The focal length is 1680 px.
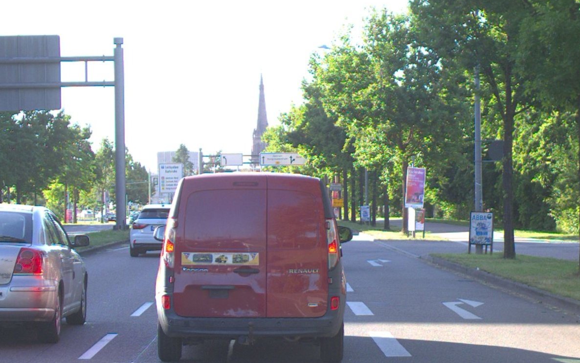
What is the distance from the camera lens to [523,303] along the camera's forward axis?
24908 millimetres

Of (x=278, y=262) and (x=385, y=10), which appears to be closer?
(x=278, y=262)

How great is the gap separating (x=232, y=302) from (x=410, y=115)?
52.6 metres

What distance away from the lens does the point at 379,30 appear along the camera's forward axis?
228 feet

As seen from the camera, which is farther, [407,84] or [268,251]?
[407,84]

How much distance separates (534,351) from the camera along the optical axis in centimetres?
1698

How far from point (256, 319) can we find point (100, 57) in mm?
53227

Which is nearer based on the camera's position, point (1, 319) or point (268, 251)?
point (268, 251)

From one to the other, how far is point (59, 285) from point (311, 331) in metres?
3.18

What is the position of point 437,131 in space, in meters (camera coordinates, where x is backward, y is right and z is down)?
(-67.38, 5.95, -1.98)

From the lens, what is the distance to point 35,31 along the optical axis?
6735 cm

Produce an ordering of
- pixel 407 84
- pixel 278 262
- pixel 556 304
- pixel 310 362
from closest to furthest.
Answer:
pixel 278 262
pixel 310 362
pixel 556 304
pixel 407 84

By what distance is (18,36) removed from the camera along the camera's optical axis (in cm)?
6737

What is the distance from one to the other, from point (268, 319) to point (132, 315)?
7280 mm

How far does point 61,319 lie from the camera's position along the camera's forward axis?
16917mm

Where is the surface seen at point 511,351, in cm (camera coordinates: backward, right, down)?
(-1691, 224, 171)

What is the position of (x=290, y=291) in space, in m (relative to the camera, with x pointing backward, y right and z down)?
(-14.67, 0.00, 0.96)

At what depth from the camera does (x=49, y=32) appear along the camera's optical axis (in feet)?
221

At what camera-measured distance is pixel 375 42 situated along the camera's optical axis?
69.0 meters

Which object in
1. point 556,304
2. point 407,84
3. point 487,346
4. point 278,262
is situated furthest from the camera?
point 407,84

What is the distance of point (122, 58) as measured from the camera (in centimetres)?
6712

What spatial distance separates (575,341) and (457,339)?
50.3 inches

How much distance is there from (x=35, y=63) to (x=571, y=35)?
135ft
